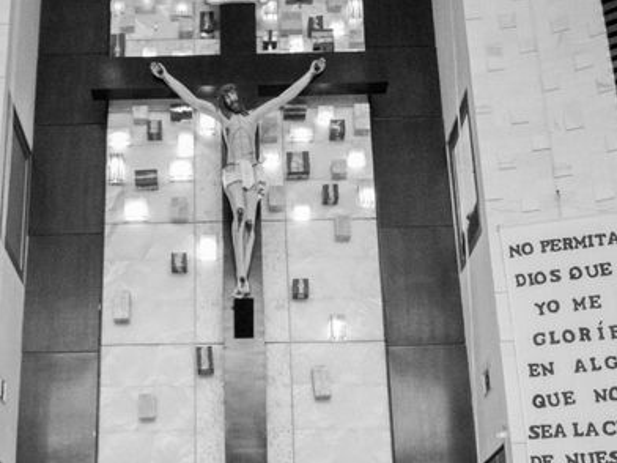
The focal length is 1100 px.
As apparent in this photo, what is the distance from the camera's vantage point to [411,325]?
8489 mm

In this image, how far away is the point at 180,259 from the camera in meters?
8.54

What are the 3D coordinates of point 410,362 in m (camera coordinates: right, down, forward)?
(0.77, 1.00, 8.36)

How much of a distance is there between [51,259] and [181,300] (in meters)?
1.10

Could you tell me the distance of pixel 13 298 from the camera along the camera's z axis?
8071mm

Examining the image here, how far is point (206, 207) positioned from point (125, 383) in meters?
1.56

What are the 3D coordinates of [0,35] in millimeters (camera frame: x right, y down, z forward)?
(-2227, -1418, 7914)

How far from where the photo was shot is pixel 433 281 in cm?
863

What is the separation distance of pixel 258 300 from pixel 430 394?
148cm

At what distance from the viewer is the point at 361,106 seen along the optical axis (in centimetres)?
912

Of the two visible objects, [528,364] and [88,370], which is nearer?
[528,364]

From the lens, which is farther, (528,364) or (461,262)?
(461,262)

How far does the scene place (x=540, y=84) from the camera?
772cm

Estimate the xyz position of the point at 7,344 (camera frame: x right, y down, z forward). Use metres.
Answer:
(-2.15, 0.80, 7.78)

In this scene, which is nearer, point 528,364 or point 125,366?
point 528,364

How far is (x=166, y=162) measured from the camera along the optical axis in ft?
29.4

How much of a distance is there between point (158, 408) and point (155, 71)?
2.60m

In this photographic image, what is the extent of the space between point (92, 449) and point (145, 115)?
2.75 meters

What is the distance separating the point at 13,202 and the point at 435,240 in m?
3.28

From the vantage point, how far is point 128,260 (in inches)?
339

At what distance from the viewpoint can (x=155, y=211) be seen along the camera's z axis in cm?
877
